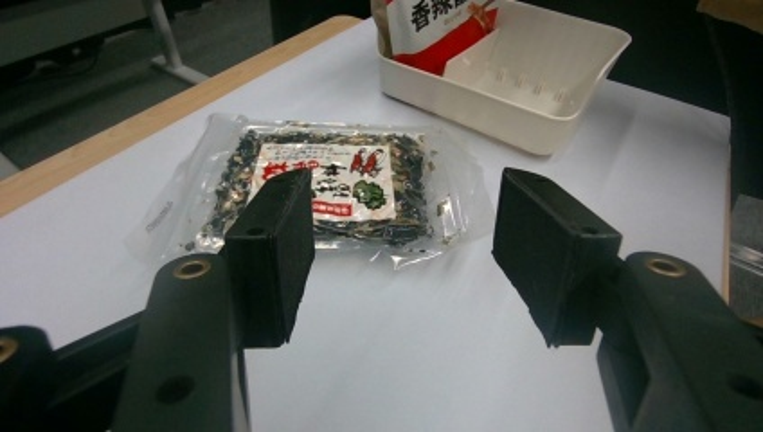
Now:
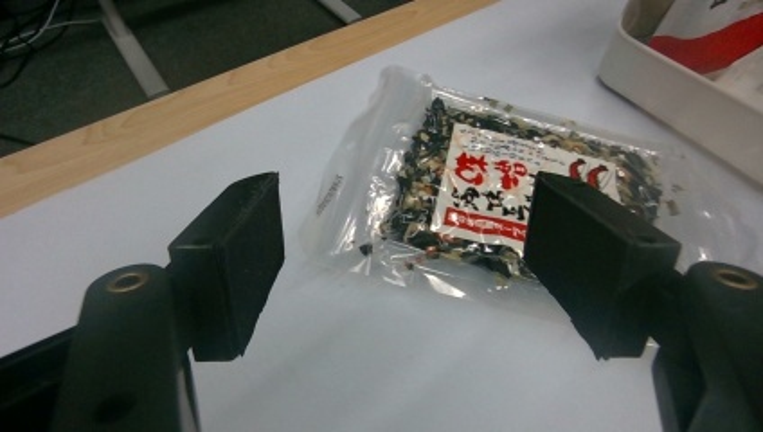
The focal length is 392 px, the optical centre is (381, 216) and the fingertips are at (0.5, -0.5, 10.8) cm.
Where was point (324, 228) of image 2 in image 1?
[155, 240]
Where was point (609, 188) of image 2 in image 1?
[383, 163]
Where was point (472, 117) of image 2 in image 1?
[277, 137]
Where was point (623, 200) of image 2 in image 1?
[394, 169]
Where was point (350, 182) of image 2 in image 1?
[178, 204]
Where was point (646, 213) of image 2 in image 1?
[411, 174]
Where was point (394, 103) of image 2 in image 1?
[214, 140]
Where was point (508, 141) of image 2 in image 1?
[305, 147]
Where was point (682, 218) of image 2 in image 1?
[437, 171]
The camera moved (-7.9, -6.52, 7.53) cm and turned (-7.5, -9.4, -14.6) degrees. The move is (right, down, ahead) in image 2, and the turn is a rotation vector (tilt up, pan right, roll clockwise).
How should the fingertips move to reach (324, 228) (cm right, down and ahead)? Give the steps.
In image 1: (155, 240)
Lens distortion: small
Without the rotation = (155, 240) rotated by (7.5, 9.4, 14.6) degrees = (239, 143)
Parallax in x = 239 − 324 = -85 px
Pixels from centre = 239 − 381 = -142 px
Depth = (focal length × move right − pixels from centre × move ahead) ÷ parallax = (392 × (-7.9) − (-142) × 7.53) ÷ (-85) = (-3096.8 − (-1069.26)) ÷ (-85) = -2027.54 ÷ (-85) = 23.9 cm
Right of the camera = (x − centre x) × depth ÷ focal length = (324 − 381) × 23.9 ÷ 392 = -3.5 cm
Down from the camera = (y − centre y) × depth ÷ focal length = (228 − 216) × 23.9 ÷ 392 = 0.7 cm
From the fingertips = (right, down, depth) − fingertips = (-3.5, 0.7, 23.9) − (0.5, -0.5, 10.8) = (-4.0, 1.2, 13.1) cm
Would closing now pinch that exact spot? no
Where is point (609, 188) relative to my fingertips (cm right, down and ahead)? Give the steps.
In image 1: (383, 163)
Lens distortion: small
Without the rotation = (383, 163) rotated by (7.5, 9.4, 14.6) degrees = (469, 119)
Parallax in x = 469 − 609 = -140 px
Pixels from centre = 469 − 381 = 88 px
Depth = (focal length × move right − pixels from centre × move ahead) ÷ parallax = (392 × (-7.9) − 88 × 7.53) ÷ (-140) = (-3096.8 − 662.64) ÷ (-140) = -3759.44 ÷ (-140) = 26.9 cm
Right of the camera ≈ 15.8 cm
Down from the camera ≈ -2.0 cm
From the fingertips = (right, down, depth) − fingertips = (15.8, -2.0, 26.9) − (0.5, -0.5, 10.8) = (15.3, -1.5, 16.1) cm
Would closing now pinch that exact spot? no
